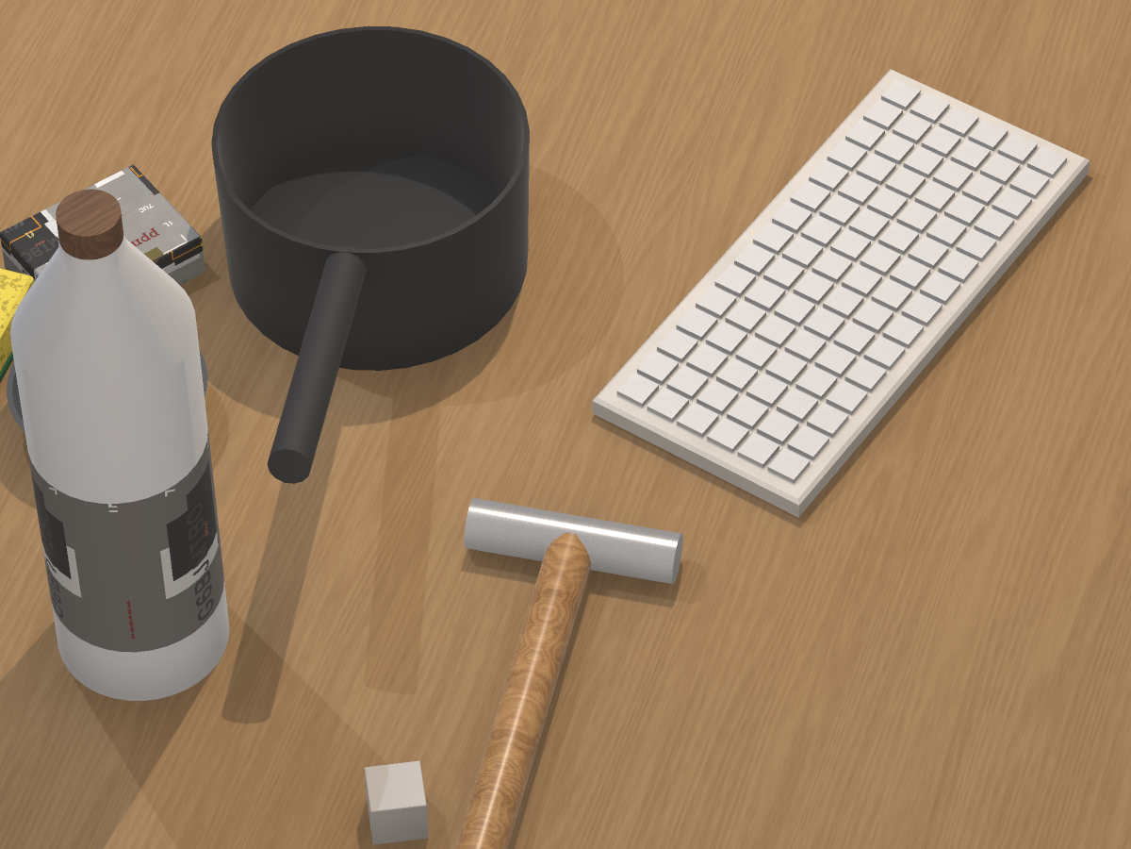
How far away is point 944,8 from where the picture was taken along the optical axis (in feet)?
8.576

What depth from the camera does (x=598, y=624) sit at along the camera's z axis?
231.9 cm

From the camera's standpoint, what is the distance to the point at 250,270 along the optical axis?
95.25 inches

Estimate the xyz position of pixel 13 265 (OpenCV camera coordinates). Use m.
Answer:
(-0.301, -0.087, 2.472)

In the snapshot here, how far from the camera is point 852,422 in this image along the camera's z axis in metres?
2.388

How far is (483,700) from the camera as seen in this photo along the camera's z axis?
2288 millimetres

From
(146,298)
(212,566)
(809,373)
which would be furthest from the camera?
(809,373)

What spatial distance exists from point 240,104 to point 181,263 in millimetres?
93

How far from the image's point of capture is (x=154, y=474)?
85.24 inches

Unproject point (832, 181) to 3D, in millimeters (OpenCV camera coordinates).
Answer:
(148, -134, 2500)

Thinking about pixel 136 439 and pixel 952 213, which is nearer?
pixel 136 439

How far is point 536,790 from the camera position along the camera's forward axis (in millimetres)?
2251

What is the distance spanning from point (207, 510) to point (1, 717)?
163mm

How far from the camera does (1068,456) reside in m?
2.390

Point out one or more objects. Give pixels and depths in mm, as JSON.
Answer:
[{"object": "keyboard", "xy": [841, 291], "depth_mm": 2446}, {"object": "pot", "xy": [369, 181], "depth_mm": 2522}]

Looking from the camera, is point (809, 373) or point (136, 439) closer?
point (136, 439)

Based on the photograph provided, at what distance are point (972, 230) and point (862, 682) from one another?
30.7cm

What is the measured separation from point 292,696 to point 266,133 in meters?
0.359
